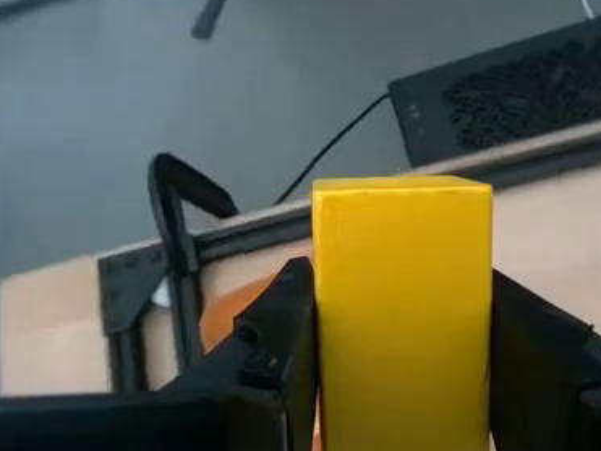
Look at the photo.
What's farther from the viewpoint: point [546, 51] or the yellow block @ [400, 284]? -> point [546, 51]
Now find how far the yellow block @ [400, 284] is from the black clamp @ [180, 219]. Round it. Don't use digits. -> thirty-four centimetres
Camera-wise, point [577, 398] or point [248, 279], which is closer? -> point [577, 398]
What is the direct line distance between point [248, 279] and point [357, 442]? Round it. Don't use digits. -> thirty-two centimetres
